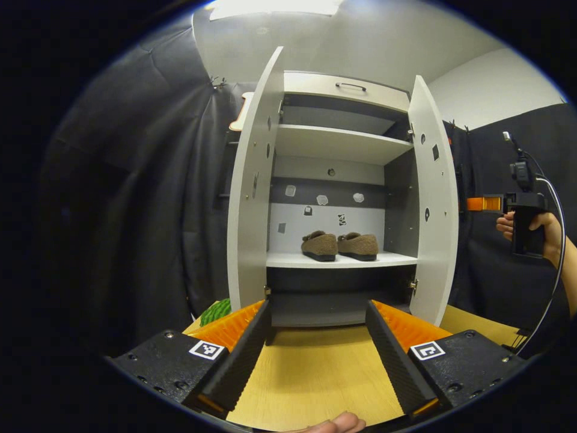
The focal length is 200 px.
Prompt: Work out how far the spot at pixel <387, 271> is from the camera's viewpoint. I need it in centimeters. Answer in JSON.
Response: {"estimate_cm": 69.1}

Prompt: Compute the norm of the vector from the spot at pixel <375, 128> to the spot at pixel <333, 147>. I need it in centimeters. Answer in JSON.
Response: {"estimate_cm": 27.4}

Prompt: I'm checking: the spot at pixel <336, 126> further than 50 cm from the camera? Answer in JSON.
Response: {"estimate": true}

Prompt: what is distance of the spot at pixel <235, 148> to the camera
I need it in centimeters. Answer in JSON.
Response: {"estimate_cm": 86.4}

